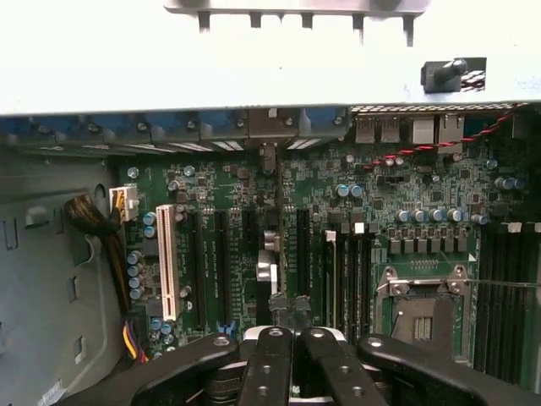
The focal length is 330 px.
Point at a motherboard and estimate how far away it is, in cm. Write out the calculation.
Location: (353, 234)
Edge pixels: (127, 258), (534, 247)
Span in the image = √((534 - 127)² + (258 - 247)²) = 407 px
Actual span ≈ 31.5 cm
Depth = focal length × actual span / span in the image = 330 × 31.5 / 407 = 25.5 cm
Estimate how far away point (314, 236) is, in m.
0.256
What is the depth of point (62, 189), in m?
0.189
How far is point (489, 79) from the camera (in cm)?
9.9
